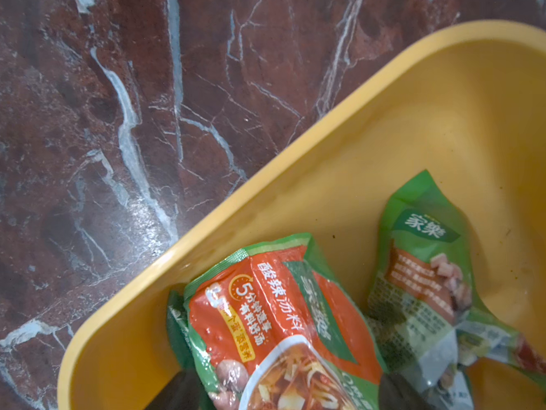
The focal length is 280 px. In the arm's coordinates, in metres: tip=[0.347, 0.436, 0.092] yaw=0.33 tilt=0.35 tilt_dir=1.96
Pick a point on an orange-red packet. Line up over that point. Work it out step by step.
Orange-red packet: pixel (284, 339)
Going straight down, the gripper lands at: (290, 316)
Gap right in the picture ≈ -0.004 m
Gap up in the picture ≈ -0.017 m
Picture right, in the arm's axes = (cos(yaw), sin(yaw)) = (cos(0.33), sin(0.33)) = (0.946, 0.324)
Picture up, in the arm's axes = (-sin(yaw), cos(yaw)) = (-0.324, 0.946)
Move = gap right · picture right + gap up · picture up = -0.004 · (0.946, 0.324) + (-0.017) · (-0.324, 0.946) = (0.002, -0.017) m
Target = tip + move = (0.347, 0.436) + (0.002, -0.017) = (0.349, 0.419) m
Length of the move = √(0.002² + (-0.017)²) = 0.017 m
Already lined up (within 0.02 m)? 0.017 < 0.02, so yes
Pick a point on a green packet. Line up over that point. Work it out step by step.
Green packet: pixel (422, 275)
Going straight down, the gripper lands at: (290, 316)
Gap right in the picture ≈ 0.061 m
Gap up in the picture ≈ 0.026 m
Picture right, in the arm's axes = (cos(yaw), sin(yaw)) = (cos(0.33), sin(0.33)) = (0.946, 0.324)
Picture up, in the arm's axes = (-sin(yaw), cos(yaw)) = (-0.324, 0.946)
Move = gap right · picture right + gap up · picture up = 0.061 · (0.946, 0.324) + 0.026 · (-0.324, 0.946) = (0.049, 0.044) m
Target = tip + move = (0.347, 0.436) + (0.049, 0.044) = (0.396, 0.480) m
Length of the move = √(0.049² + 0.044²) = 0.066 m
Already lined up (within 0.02 m)? 0.066 ≥ 0.02, so no
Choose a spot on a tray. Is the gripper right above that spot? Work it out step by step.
Tray: pixel (499, 116)
Going straight down, the gripper lands at: (290, 316)
Gap right in the picture ≈ 0.091 m
Gap up in the picture ≈ 0.093 m
Picture right, in the arm's axes = (cos(yaw), sin(yaw)) = (cos(0.33), sin(0.33)) = (0.946, 0.324)
Picture up, in the arm's axes = (-sin(yaw), cos(yaw)) = (-0.324, 0.946)
Move = gap right · picture right + gap up · picture up = 0.091 · (0.946, 0.324) + 0.093 · (-0.324, 0.946) = (0.056, 0.117) m
Target = tip + move = (0.347, 0.436) + (0.056, 0.117) = (0.403, 0.553) m
Length of the move = √(0.056² + 0.117²) = 0.130 m
Lined up (within 0.02 m)? 0.130 ≥ 0.02, so no
